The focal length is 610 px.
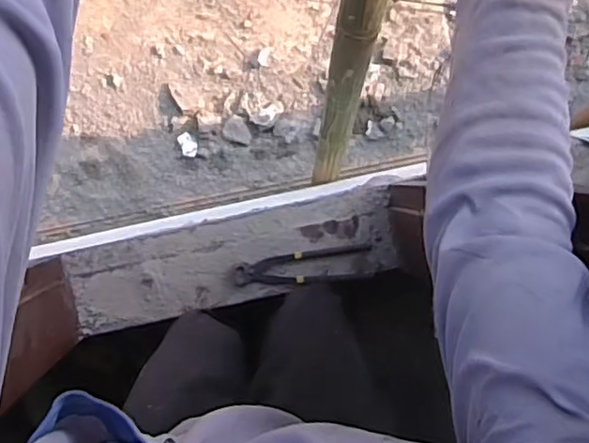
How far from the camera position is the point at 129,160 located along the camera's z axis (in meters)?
2.099

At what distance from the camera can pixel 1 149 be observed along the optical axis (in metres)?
0.202

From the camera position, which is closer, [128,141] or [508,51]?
[508,51]

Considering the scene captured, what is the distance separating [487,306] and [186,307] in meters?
0.666

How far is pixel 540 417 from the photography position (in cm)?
27.8

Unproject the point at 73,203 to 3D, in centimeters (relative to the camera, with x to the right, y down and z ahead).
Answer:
(-75.3, -6.2, 207.5)

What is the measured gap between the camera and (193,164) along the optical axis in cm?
209.6

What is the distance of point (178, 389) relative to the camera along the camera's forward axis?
720mm

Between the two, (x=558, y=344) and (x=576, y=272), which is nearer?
(x=558, y=344)

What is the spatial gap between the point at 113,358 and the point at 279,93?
1288 mm

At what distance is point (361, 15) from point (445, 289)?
2.046 ft

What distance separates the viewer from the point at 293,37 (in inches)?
84.88

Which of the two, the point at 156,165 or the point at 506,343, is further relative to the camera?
the point at 156,165

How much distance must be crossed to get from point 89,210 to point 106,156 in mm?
196

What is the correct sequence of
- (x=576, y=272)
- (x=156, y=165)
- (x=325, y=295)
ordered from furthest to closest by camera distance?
(x=156, y=165) → (x=325, y=295) → (x=576, y=272)

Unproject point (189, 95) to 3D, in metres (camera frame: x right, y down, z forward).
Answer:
(-0.361, -0.435, 2.099)

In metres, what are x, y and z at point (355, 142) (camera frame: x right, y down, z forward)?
(0.214, -0.276, 2.121)

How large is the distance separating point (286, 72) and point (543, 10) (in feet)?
5.885

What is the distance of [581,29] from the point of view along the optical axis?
219.6cm

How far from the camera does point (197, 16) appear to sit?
2145 mm

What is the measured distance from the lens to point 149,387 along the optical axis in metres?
0.733

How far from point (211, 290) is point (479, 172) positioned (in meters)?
0.620

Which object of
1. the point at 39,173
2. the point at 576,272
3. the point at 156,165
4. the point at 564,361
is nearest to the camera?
the point at 39,173
